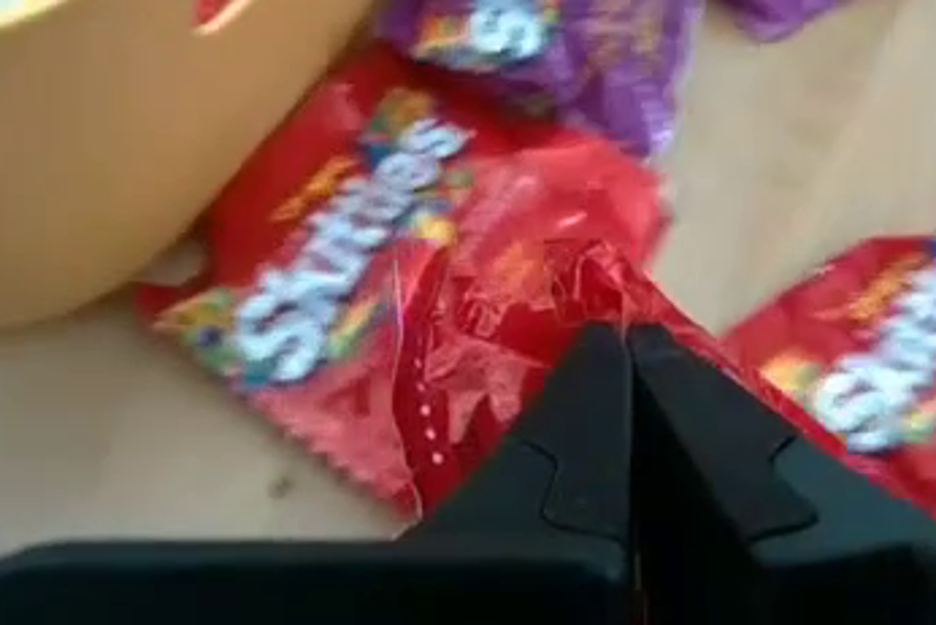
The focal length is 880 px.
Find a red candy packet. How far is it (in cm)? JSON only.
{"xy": [401, 182], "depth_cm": 16.0}
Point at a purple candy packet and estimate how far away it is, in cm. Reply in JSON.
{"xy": [539, 14], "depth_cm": 18.8}
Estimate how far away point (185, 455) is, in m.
0.137
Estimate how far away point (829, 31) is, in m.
0.229
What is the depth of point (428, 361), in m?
0.144
